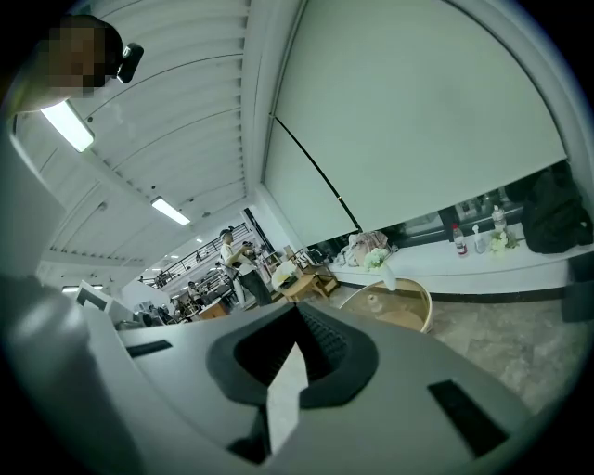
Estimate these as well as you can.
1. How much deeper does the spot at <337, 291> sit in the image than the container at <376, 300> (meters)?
1.38
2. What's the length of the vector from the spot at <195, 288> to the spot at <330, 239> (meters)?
5.28
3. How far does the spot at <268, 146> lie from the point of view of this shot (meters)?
2.14
